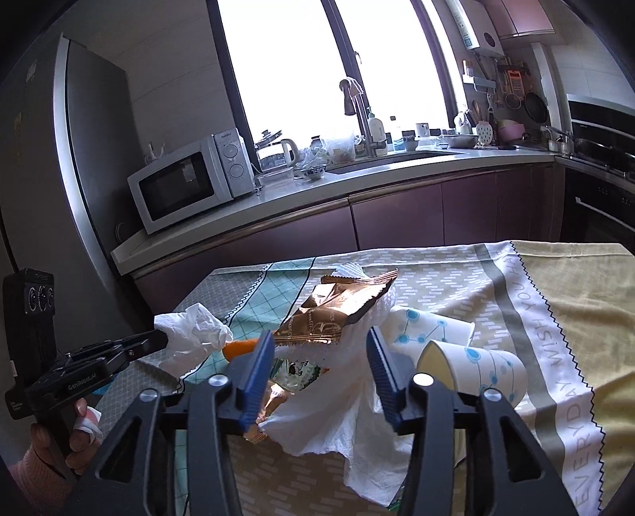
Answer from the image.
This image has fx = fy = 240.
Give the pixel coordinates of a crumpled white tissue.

191,334

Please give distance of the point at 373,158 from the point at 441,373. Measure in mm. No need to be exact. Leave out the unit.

1158

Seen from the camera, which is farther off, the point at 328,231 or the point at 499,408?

point at 328,231

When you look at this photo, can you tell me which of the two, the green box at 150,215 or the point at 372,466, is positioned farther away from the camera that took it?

not in this picture

